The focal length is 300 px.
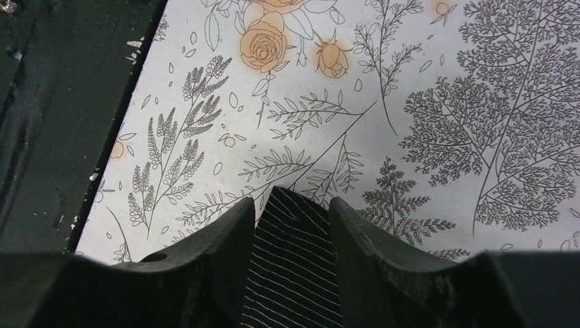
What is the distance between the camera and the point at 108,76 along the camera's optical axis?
0.554 ft

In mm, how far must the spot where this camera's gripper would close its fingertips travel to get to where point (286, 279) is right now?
49

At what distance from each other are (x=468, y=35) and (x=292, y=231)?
0.15 m

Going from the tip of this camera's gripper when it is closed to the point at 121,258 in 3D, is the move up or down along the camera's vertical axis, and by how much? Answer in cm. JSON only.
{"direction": "down", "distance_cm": 3.5}

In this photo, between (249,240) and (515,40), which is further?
(515,40)

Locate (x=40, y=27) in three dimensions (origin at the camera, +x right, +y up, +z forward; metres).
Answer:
(-0.145, 0.080, 0.168)

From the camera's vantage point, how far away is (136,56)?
169mm

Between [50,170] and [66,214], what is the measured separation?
2.7cm

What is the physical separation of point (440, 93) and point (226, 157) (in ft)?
0.41

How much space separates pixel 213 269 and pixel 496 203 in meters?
0.16

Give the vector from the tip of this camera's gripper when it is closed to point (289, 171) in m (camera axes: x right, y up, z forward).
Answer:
(-0.001, 0.016, 0.019)

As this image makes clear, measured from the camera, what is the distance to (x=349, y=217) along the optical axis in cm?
11.1

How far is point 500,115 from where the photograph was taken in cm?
16.4

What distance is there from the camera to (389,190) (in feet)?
0.55

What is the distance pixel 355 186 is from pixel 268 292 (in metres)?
0.08

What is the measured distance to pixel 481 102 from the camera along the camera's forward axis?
0.539ft

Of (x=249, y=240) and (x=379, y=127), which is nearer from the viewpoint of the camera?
(x=249, y=240)

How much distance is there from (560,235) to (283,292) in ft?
0.52

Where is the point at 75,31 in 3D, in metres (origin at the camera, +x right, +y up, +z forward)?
(-0.125, 0.078, 0.168)

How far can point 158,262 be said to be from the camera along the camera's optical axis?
69mm

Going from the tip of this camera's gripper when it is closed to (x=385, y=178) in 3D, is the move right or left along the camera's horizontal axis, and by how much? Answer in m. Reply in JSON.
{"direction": "right", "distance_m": 0.053}

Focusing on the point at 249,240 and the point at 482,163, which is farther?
the point at 482,163

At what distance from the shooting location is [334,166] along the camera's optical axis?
0.17m

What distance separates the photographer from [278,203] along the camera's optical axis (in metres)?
0.17

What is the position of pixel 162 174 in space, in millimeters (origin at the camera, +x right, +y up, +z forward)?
(-75, -4, 170)
